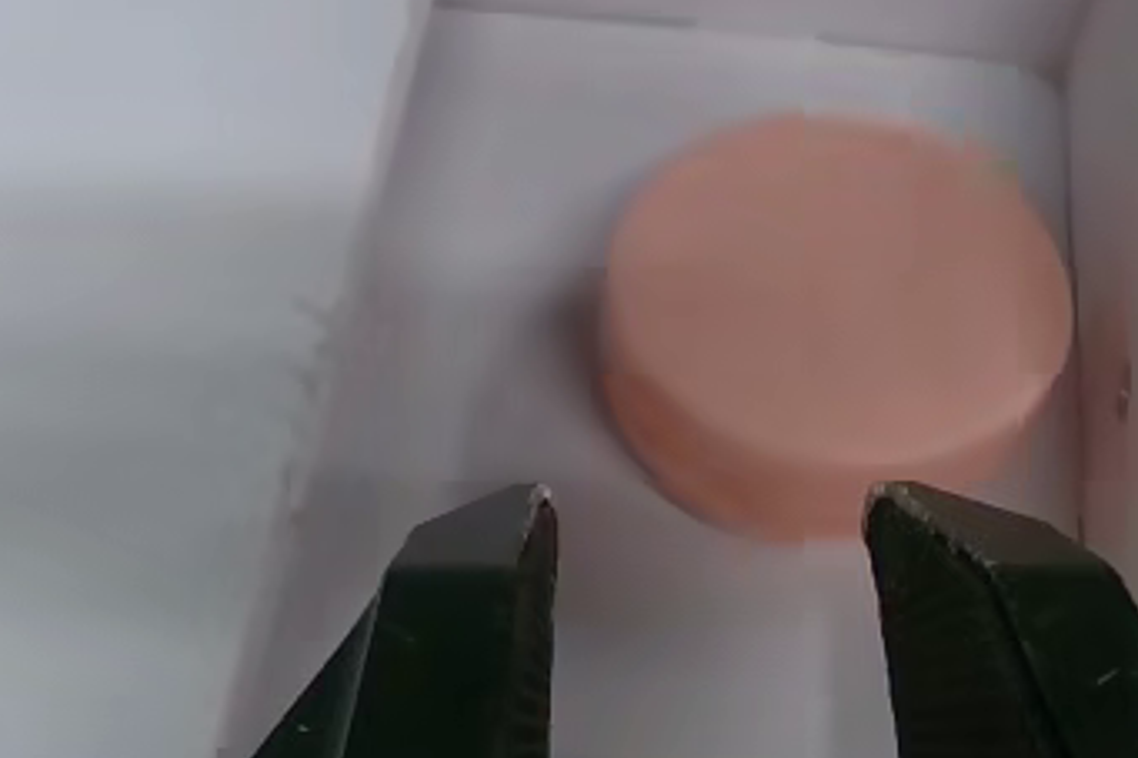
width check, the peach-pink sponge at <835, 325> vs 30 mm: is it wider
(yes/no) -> yes
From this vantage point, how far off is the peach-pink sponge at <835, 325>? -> 0.145 m or so.
